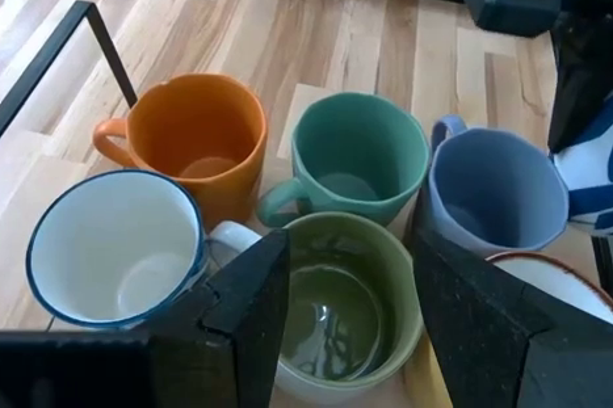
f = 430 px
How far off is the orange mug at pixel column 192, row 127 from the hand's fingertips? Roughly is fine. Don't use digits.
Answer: two hundred thirty-one millimetres
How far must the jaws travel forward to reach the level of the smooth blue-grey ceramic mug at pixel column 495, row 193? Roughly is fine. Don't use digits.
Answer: one hundred ninety-five millimetres
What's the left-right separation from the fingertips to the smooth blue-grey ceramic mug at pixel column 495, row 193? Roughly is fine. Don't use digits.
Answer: right: one hundred twenty millimetres
